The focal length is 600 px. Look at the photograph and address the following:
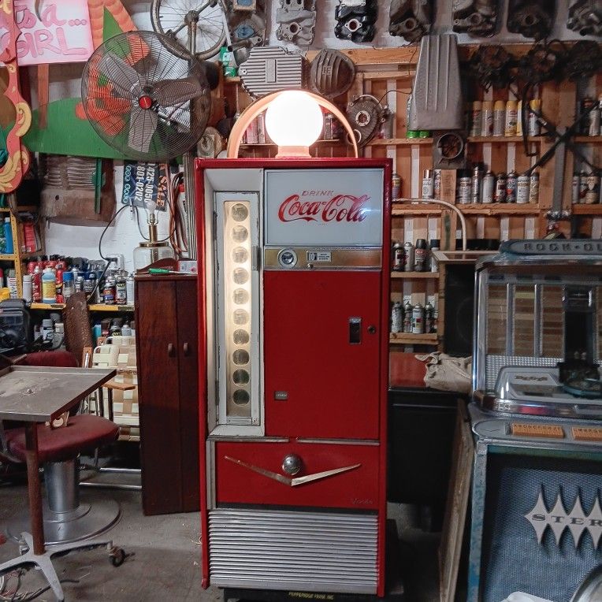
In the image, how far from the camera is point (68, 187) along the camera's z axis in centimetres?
456

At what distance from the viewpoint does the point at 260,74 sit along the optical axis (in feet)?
13.5

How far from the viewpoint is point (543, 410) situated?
7.12 ft

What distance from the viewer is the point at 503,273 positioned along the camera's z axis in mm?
2379

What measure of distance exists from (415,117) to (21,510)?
348 centimetres

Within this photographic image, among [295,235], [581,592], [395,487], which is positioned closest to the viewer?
[581,592]

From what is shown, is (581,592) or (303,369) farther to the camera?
(303,369)

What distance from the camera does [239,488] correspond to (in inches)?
102

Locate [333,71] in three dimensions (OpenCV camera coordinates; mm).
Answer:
(220, -1548, 4066)

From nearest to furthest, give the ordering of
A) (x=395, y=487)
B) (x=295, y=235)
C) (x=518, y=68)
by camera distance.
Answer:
(x=295, y=235) < (x=395, y=487) < (x=518, y=68)

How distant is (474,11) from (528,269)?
7.82 feet

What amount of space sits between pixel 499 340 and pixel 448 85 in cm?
220

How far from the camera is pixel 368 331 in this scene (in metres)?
2.45

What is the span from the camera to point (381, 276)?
2.42 metres

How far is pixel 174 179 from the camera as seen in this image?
447 centimetres

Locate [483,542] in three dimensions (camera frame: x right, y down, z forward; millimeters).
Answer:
(660, 874, 2184)

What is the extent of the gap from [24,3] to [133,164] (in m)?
1.34

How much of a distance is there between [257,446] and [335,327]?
0.61m

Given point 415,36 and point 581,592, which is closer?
point 581,592

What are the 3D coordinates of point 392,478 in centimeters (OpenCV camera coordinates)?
(48, 94, 318)

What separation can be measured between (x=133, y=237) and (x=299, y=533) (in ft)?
9.53

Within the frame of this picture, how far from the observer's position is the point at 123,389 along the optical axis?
158 inches

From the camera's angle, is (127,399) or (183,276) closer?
(183,276)
